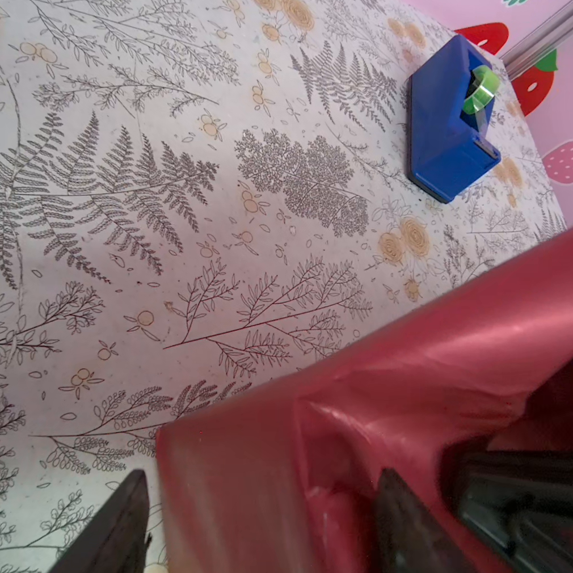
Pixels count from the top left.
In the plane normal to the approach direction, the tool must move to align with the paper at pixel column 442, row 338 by two inches to the right and one inch up.
